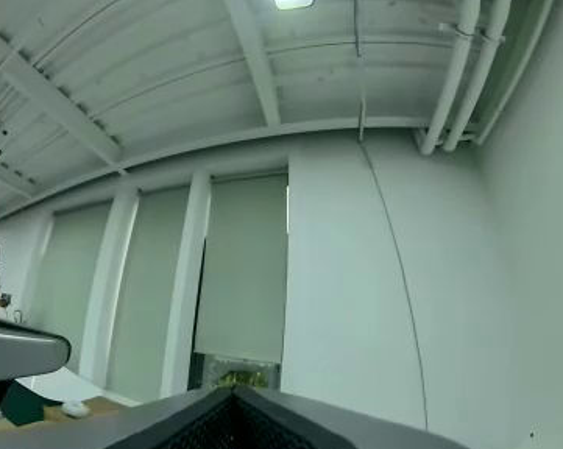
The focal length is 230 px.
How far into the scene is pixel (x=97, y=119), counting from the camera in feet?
About 5.8 feet from the camera.
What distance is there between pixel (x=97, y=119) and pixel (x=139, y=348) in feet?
approx 7.1 feet
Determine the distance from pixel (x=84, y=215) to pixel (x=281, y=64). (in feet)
That's roughly 8.8 feet.
